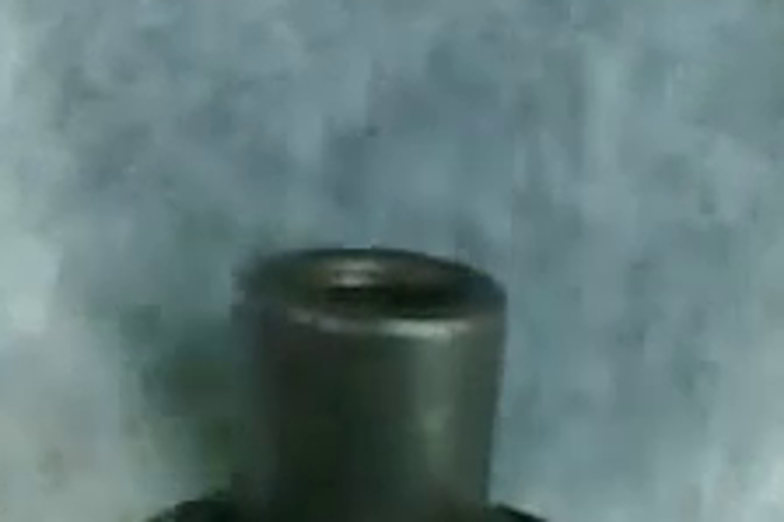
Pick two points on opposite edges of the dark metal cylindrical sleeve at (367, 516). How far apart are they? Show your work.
True span ≈ 1.8 cm
Edges: (239, 516), (488, 516)
Span in pixels = 488 - 239 = 249 px
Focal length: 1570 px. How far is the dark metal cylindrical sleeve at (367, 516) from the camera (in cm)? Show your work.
Depth = focal length * true span / span in pixels = 1570 * 1.8 / 249 = 11.3 cm
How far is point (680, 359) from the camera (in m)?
0.12
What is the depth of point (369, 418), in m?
0.10
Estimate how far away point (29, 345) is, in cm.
12.4
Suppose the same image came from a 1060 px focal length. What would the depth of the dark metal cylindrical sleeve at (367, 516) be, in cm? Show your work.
Depth = focal length * true span / span in pixels = 1060 * 1.8 / 249 = 7.7 cm
